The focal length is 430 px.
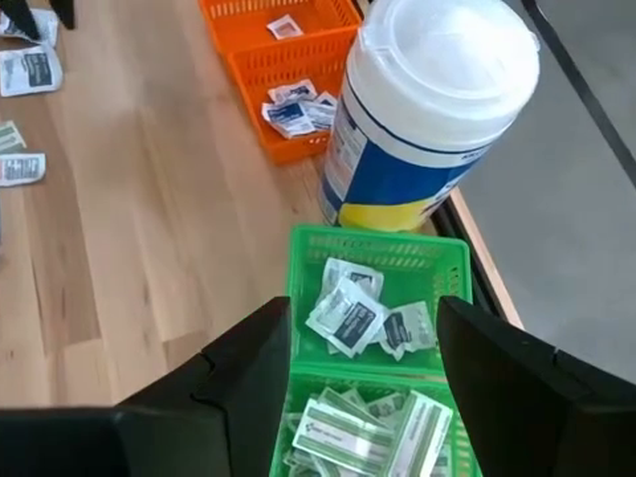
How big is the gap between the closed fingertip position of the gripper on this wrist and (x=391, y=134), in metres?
0.159

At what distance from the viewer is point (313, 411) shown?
31.2cm

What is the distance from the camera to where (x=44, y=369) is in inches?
13.39

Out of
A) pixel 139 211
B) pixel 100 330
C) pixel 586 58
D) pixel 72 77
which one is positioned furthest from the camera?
pixel 586 58

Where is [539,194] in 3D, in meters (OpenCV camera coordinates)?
(0.804, -0.161, 1.522)

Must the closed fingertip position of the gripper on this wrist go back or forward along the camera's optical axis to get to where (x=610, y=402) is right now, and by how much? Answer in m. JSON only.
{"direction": "back", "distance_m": 0.053}

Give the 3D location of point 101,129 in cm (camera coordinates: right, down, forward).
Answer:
(-21.2, -10.7, 42.0)

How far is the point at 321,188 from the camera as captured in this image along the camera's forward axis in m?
0.396

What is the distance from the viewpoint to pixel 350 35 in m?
0.436

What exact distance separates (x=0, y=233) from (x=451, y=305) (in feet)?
1.350

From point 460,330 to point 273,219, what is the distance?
1.087 ft

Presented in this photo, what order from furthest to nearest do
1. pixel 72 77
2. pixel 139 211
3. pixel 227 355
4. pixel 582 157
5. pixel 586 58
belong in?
pixel 586 58
pixel 582 157
pixel 72 77
pixel 139 211
pixel 227 355

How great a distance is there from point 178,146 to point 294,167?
0.383 ft

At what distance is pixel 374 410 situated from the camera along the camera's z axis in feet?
1.068

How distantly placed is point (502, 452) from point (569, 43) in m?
2.229

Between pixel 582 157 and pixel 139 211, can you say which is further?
pixel 582 157

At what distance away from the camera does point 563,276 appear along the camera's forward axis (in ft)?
4.657

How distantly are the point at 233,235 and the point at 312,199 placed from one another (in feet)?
0.274

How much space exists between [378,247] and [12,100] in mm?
381

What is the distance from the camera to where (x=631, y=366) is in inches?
52.64

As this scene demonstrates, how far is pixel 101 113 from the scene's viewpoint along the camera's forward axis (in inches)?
16.78

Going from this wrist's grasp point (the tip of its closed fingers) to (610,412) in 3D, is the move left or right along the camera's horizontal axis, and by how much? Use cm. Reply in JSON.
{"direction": "right", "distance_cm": 2.2}

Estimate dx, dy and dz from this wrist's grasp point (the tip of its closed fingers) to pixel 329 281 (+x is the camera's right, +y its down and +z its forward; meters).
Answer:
(-0.003, 0.020, 0.272)

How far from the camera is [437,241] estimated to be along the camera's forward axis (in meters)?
0.362

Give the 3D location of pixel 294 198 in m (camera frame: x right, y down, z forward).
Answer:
(-0.022, -0.040, 0.420)

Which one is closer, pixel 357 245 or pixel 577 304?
pixel 357 245
